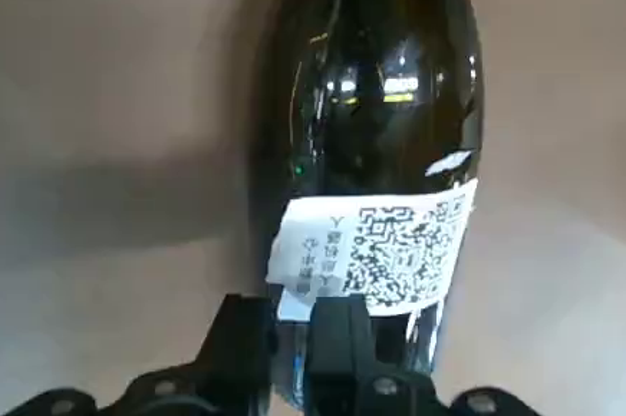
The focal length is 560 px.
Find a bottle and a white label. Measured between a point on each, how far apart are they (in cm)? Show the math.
Bottle: at (371, 109), depth ≈ 16.6 cm
White label: at (386, 248), depth ≈ 18.0 cm
Offset in the image plane ≈ 4.5 cm
Depth offset = 18.0 - 16.6 = 1.4 cm
Straight-line distance = √(offset in the image plane² + depth offset²) = √(4.5² + 1.4²) = 4.7 cm
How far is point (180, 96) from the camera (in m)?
0.212
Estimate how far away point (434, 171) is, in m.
0.174
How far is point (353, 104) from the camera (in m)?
0.167
